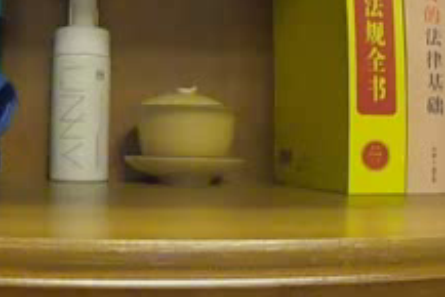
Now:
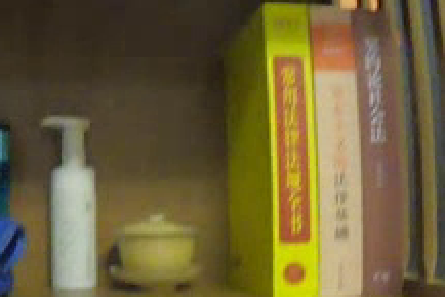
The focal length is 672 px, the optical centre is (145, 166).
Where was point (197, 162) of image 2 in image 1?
[237, 35]
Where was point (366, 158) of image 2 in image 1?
out of view
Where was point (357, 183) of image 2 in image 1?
out of view
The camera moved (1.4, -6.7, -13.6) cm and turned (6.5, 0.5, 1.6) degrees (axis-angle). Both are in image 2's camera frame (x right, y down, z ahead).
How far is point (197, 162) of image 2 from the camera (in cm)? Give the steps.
Same point in image 1: (237, 35)
Lens distortion: too large to triangulate
Depth ≈ 74.3 cm
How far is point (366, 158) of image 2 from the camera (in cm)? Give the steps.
Same point in image 1: out of view, so can't triangulate
Depth ≈ 56.0 cm
